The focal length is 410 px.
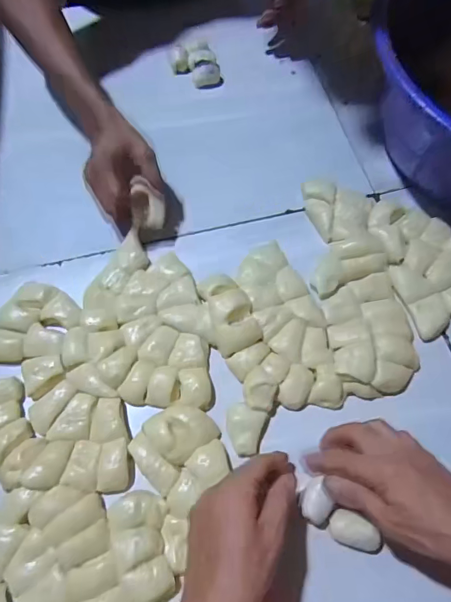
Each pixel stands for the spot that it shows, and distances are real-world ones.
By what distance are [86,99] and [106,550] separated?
48.1 cm

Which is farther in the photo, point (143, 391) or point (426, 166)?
point (426, 166)

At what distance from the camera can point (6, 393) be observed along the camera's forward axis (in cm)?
41.6

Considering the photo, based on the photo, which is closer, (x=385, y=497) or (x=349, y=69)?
(x=385, y=497)

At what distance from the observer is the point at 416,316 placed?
0.456 meters

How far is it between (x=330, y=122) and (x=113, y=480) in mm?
539

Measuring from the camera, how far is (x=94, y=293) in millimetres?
465

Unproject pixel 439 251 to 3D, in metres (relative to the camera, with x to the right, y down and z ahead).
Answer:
(0.251, -0.059, 0.478)

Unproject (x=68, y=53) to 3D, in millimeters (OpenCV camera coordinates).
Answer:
(-185, -292, 481)

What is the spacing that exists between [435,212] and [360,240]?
12.5 cm

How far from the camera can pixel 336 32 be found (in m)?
0.632

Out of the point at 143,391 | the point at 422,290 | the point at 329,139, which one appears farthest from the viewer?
the point at 329,139

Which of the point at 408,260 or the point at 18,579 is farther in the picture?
the point at 408,260

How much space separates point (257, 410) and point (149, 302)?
0.167 metres

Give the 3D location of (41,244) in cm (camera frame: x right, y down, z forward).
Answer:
(-29.8, -9.1, 65.9)

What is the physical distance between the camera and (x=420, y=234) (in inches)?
19.38

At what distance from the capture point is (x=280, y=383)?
41.7 cm

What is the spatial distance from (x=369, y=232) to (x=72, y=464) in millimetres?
412

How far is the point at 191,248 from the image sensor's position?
508 millimetres

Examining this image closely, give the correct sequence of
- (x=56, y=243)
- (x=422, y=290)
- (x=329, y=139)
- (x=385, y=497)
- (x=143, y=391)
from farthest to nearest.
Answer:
1. (x=56, y=243)
2. (x=329, y=139)
3. (x=422, y=290)
4. (x=143, y=391)
5. (x=385, y=497)

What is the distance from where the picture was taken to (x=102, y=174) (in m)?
0.439

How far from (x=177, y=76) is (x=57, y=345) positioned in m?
0.446

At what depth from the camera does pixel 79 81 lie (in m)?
0.483
